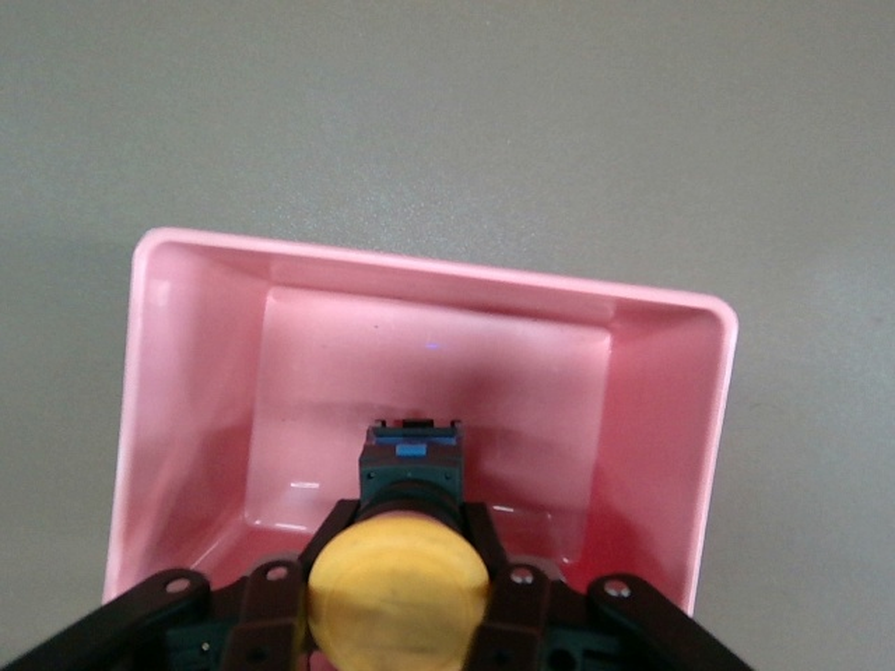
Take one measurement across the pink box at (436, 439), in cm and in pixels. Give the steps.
Real size ≈ 14.2 cm
Edge pixels: (123, 412), (713, 464)
Size in the image = √((713 − 123)² + (464 − 412)²) = 592 px
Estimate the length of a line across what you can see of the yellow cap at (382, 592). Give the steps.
Real size ≈ 3.6 cm
Edge pixels: (309, 592), (487, 592)
Size in the image = 487 − 309 = 178 px
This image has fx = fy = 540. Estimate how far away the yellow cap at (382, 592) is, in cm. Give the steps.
Depth = focal length × real size / size in the image = 540 × 3.6 / 178 = 10.9 cm
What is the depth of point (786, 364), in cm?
19.9
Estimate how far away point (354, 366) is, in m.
0.195
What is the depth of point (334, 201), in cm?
19.6
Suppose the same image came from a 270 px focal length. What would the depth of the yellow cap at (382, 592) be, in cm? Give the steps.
Depth = focal length × real size / size in the image = 270 × 3.6 / 178 = 5.5 cm
